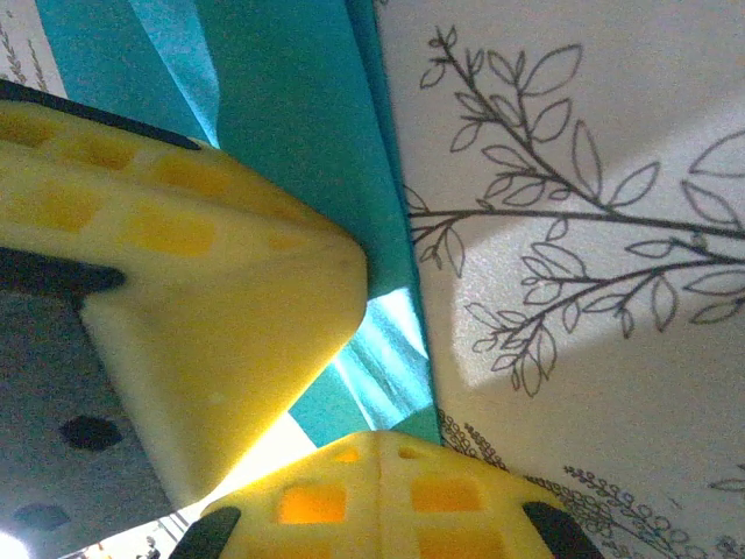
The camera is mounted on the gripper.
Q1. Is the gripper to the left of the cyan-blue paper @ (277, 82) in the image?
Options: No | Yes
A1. No

